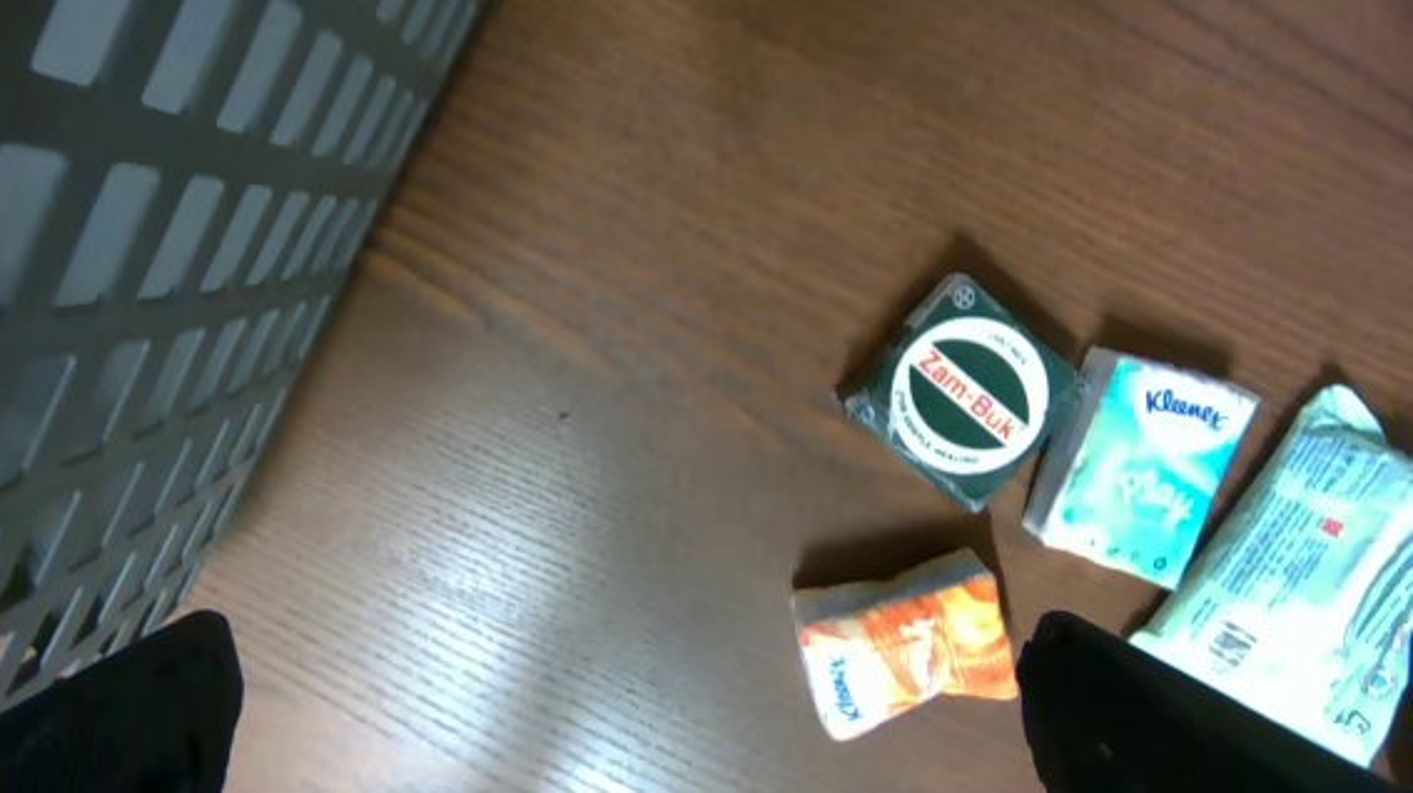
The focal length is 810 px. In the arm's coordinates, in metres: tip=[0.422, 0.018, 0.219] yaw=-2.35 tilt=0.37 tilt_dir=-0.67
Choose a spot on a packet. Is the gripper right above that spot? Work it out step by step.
Packet: at (900, 637)
Going straight down, the gripper lands at: (640, 409)
Error right in the image: about 0.095 m
Error up in the image: about -0.076 m
Image right, in the arm's axes = (cos(yaw), sin(yaw)) = (cos(-2.35), sin(-2.35)) = (-0.703, -0.711)
Image up, in the arm's axes = (-sin(yaw), cos(yaw)) = (0.711, -0.703)
Move = error right * image right + error up * image up = 0.095 * (-0.703, -0.711) + (-0.076) * (0.711, -0.703) = (-0.121, -0.014) m
Target = tip + move = (0.422, 0.018) + (-0.121, -0.014) = (0.301, 0.004) m
Length of the move = sqrt((-0.121)^2 + (-0.014)^2) = 0.122 m
Lined up (within 0.02 m)? 0.122 >= 0.02, so no
